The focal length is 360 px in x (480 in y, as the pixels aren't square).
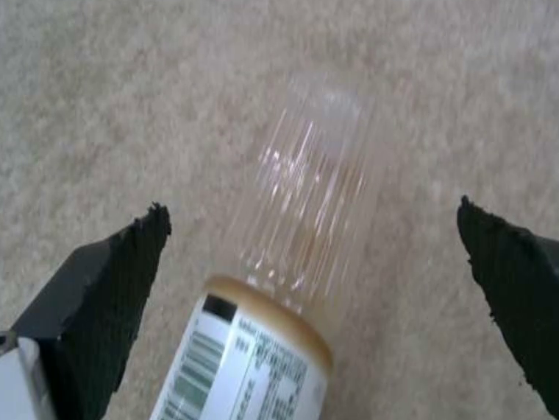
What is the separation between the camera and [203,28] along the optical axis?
0.766 feet

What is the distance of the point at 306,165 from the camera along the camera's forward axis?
18.4cm

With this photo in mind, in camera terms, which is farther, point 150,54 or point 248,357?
point 150,54

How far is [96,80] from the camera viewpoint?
0.755 feet

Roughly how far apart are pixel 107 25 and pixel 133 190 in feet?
0.362

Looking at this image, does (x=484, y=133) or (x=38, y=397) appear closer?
(x=38, y=397)

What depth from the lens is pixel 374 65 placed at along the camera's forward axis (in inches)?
7.95

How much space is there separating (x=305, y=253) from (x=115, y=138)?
0.409 ft

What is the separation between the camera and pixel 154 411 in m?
0.110

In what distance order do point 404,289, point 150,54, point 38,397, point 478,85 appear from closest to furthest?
1. point 38,397
2. point 404,289
3. point 478,85
4. point 150,54

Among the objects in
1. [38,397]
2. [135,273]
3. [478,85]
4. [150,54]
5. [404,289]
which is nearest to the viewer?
[38,397]

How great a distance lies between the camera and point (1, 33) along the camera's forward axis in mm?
260

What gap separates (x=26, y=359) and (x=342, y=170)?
0.142 meters

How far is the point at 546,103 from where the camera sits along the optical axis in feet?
0.581

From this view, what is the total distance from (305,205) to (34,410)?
5.09 inches

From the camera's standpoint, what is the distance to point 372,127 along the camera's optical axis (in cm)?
18.7

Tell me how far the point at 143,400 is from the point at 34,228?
3.95 inches

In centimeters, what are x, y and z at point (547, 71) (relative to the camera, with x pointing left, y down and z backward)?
(-14.0, -5.4, -18.4)

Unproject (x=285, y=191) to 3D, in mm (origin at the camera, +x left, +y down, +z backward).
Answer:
(-3, -7, -180)

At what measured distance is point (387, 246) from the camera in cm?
16.3

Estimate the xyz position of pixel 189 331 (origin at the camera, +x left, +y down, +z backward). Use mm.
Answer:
(29, 30, -116)

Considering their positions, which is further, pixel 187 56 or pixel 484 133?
pixel 187 56

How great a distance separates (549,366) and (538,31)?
17.1 cm
